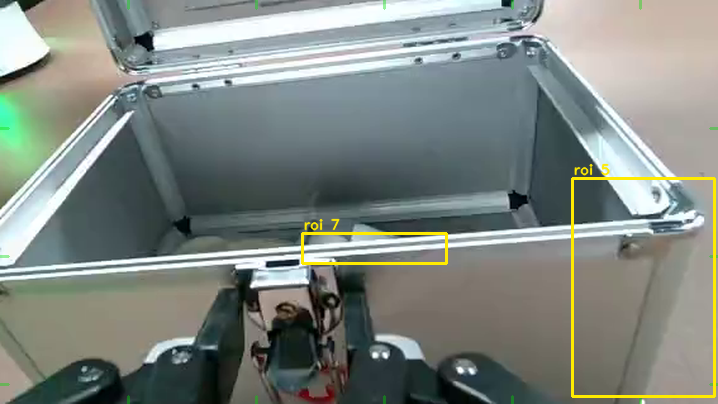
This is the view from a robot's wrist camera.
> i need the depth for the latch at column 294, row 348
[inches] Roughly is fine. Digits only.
6
